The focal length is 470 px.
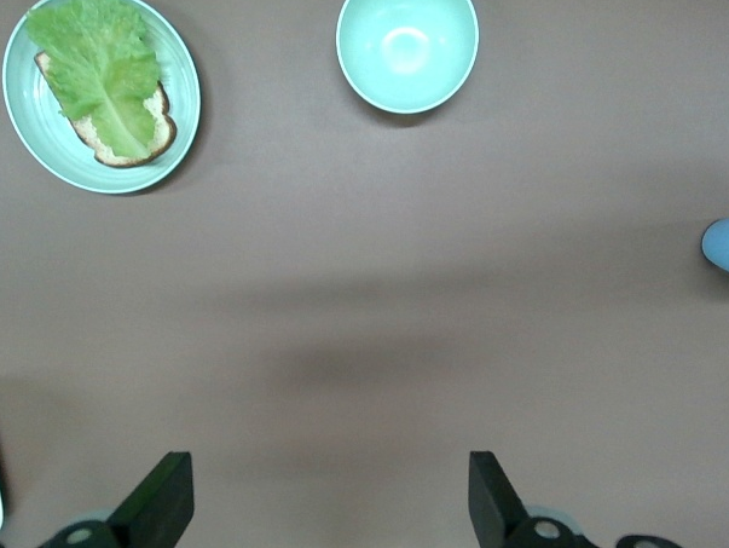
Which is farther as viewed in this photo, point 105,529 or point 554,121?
point 554,121

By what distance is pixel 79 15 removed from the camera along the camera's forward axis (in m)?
0.461

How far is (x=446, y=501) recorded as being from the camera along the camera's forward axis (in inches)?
23.46

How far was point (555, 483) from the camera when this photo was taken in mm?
593

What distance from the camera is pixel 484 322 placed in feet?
1.815

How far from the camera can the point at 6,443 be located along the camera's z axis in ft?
1.886

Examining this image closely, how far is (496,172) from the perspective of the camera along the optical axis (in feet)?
1.713

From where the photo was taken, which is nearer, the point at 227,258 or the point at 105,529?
the point at 105,529

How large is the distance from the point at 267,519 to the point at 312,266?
1.115 ft

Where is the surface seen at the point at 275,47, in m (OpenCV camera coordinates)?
(-0.094, -0.239, 0.497)

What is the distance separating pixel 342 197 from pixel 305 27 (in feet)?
0.592

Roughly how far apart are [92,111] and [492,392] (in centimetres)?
54.1

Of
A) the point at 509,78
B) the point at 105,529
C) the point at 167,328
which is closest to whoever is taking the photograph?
the point at 105,529

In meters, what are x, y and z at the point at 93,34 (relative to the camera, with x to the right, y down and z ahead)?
(-0.267, -0.236, 0.462)

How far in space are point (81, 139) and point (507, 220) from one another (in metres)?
0.471

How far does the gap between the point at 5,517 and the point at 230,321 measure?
0.405 meters

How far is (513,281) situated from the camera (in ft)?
1.787

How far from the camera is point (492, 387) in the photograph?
0.568 metres

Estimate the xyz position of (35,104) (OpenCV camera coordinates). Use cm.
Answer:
(-34.8, -17.9, 49.3)

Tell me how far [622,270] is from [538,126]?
0.194m

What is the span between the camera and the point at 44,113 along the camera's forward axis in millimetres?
496

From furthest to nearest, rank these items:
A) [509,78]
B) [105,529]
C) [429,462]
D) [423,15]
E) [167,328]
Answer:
[429,462] > [167,328] > [509,78] > [423,15] > [105,529]

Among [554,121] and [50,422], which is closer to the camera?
[554,121]
